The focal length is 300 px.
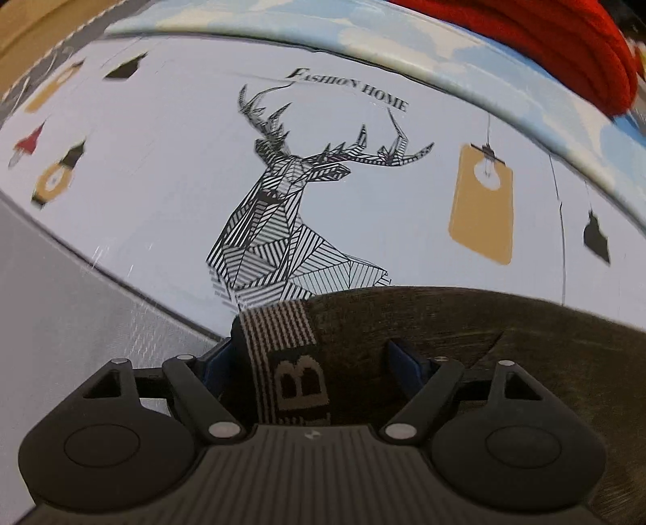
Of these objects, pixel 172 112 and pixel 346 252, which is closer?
pixel 346 252

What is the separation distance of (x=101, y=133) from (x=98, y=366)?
228 millimetres

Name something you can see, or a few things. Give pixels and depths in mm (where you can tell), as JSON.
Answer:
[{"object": "line-drawn deer", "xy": [282, 210], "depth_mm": 201}, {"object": "pants", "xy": [464, 335]}, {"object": "white printed tablecloth", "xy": [161, 170], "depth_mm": 209}, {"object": "red knitted garment", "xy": [565, 48]}]

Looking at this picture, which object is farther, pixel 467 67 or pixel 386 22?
pixel 386 22

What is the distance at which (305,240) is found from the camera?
19.4 centimetres

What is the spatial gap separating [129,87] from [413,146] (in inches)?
12.66

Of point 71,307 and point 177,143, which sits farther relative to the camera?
point 177,143

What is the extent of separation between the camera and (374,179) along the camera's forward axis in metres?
0.216

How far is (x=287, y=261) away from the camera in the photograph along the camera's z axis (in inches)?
7.37

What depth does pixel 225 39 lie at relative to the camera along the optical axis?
0.295 metres

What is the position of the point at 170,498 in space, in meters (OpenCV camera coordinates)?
(-0.025, 0.040, 0.037)

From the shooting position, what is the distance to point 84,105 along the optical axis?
24.4 cm

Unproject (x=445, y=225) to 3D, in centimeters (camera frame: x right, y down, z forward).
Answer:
(9.6, -3.3, 20.6)

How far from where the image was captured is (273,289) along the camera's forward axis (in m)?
0.180

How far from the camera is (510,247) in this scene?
20.4 centimetres

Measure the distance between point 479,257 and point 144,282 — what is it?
23.4cm

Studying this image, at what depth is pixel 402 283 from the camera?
7.37 inches

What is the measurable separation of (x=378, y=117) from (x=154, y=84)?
248 mm
